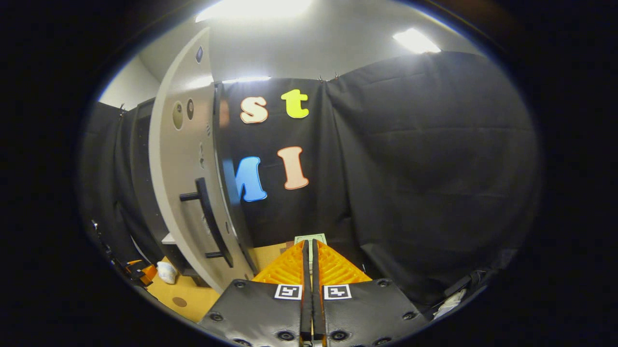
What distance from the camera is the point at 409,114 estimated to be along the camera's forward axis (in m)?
0.634

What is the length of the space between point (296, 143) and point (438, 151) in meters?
0.869

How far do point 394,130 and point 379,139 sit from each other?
0.118 metres

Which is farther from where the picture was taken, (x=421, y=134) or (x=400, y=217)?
(x=400, y=217)

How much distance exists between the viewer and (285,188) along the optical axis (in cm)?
99.1

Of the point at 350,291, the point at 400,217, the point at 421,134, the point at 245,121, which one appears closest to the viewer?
the point at 350,291

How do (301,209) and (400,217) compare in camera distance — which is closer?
(400,217)

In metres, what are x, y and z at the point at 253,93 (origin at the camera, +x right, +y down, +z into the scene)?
(-0.393, -0.671, 0.888)

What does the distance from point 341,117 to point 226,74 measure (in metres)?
0.990

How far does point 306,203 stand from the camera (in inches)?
40.96

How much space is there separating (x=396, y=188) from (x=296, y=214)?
2.158 ft

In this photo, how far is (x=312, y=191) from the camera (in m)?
1.058

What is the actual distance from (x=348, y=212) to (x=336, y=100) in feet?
3.094

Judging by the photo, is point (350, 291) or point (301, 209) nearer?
point (350, 291)

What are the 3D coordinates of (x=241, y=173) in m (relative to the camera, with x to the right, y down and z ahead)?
(-0.394, -0.023, 0.836)

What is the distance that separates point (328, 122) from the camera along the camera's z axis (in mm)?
1063

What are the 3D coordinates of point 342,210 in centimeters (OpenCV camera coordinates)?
(22.7, 26.3, 104.0)

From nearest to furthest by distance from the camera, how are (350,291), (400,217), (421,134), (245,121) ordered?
1. (350,291)
2. (421,134)
3. (400,217)
4. (245,121)

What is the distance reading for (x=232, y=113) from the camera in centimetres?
82.4

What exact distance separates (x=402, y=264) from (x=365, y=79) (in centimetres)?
139.6

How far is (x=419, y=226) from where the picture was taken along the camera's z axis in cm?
63.7

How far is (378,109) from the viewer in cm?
78.0

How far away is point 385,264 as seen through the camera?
2.500ft
